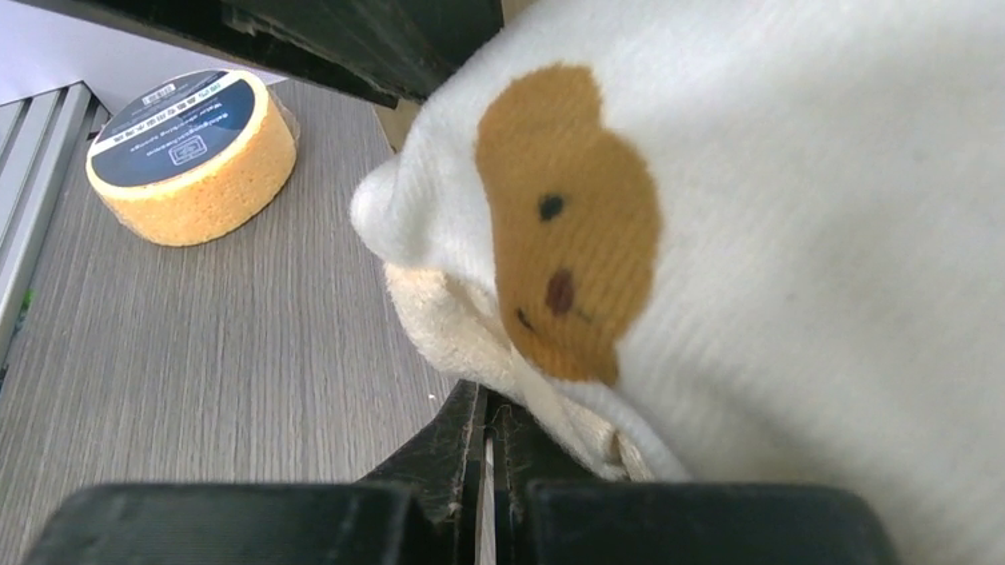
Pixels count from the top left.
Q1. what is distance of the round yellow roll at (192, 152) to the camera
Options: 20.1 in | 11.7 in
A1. 11.7 in

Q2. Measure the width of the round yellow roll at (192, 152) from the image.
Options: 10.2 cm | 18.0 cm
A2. 10.2 cm

